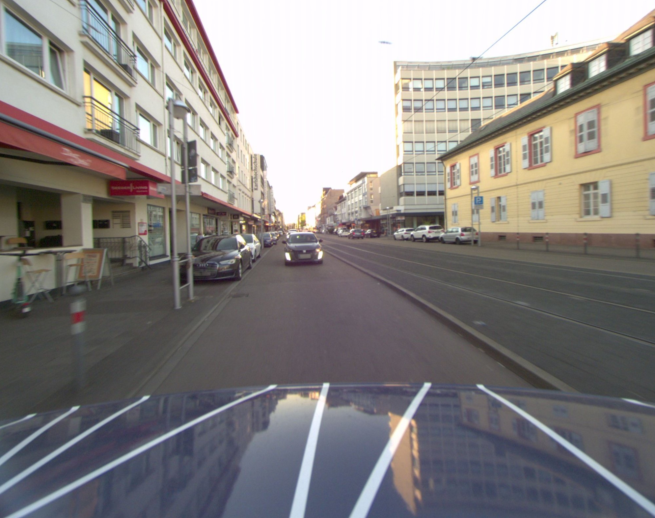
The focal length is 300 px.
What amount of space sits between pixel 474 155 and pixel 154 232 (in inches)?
1046

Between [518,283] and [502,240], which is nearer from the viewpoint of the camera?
[518,283]

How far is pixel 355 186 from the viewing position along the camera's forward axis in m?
75.0

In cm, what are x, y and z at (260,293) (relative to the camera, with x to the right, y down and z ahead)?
(-182, 90, 821)

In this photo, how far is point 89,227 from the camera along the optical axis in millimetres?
8890

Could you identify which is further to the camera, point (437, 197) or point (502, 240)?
point (437, 197)

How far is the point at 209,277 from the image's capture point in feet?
27.8

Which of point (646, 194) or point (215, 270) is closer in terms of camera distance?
point (215, 270)

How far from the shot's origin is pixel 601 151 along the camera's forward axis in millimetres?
15967

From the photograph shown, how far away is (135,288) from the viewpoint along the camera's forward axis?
9.26 metres

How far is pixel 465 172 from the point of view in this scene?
28.5 m

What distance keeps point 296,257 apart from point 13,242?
878cm

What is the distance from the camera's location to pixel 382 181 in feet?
175

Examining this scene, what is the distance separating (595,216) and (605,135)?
4.41 meters

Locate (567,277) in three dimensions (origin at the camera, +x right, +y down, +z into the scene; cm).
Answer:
(680, 49, 857)

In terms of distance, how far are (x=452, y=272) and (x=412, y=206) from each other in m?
37.4

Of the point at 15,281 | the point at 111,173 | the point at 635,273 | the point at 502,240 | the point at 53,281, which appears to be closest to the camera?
the point at 111,173

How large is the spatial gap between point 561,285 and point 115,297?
36.7 feet

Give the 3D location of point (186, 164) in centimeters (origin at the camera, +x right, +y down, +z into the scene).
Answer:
(-316, -213, 655)

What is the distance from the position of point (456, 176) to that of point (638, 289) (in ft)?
86.1

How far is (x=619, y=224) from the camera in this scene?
15.6 m

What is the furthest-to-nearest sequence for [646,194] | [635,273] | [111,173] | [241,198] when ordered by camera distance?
[241,198]
[646,194]
[635,273]
[111,173]

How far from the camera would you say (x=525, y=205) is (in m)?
21.7
